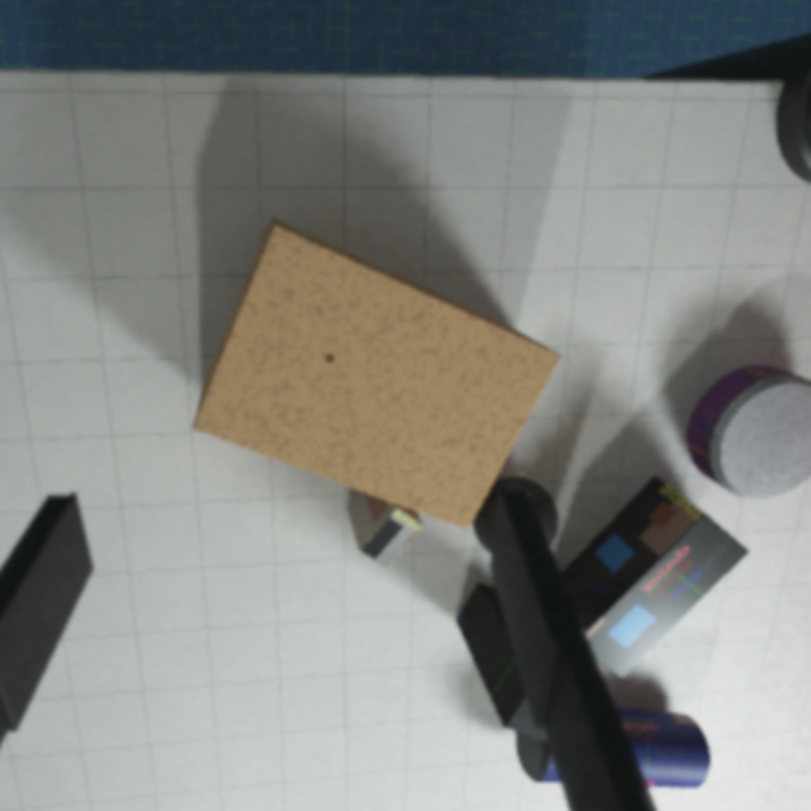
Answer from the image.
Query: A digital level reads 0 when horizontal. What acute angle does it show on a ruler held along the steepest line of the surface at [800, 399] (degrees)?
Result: Approx. 0°.
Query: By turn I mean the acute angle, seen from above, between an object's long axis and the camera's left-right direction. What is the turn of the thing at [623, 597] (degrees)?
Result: Approx. 49°.
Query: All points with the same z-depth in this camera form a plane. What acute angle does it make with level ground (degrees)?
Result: Approx. 21°.
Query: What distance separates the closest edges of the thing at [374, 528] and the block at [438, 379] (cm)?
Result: Approx. 0.6 cm.
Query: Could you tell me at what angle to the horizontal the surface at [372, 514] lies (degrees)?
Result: Approx. 89°.
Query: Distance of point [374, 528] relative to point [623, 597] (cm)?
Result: Approx. 16.8 cm.
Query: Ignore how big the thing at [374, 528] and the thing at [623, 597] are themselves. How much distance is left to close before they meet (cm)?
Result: Approx. 13.5 cm.
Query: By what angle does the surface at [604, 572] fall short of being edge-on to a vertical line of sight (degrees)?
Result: Approx. 0°.
